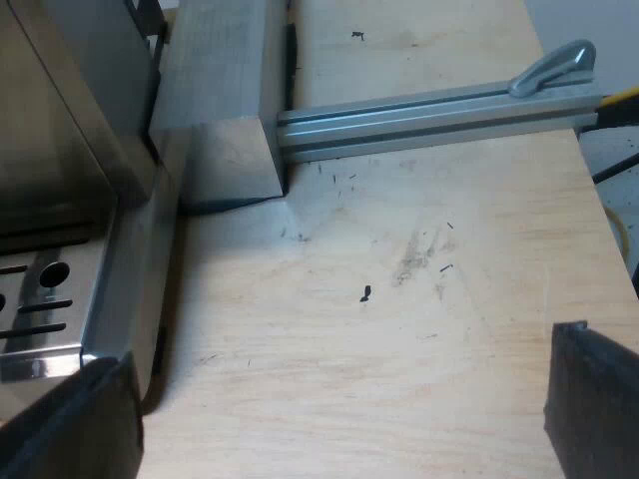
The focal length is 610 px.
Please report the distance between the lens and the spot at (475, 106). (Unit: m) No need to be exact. The z-distance from the camera to the spot at (475, 106) is 0.46 m.
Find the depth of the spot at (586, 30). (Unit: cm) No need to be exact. Along the camera's viewing axis, the spot at (586, 30) is 114 cm out.
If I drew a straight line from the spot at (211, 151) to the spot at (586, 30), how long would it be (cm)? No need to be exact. The 3D distance between the spot at (211, 151) and the spot at (586, 30) comes to 98 cm.
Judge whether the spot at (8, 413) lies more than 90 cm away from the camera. No
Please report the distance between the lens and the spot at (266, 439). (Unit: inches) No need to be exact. The distance from the camera to the spot at (266, 439) is 14 in.
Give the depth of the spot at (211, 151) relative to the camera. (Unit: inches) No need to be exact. In camera coordinates, the spot at (211, 151) has a depth of 17 in.
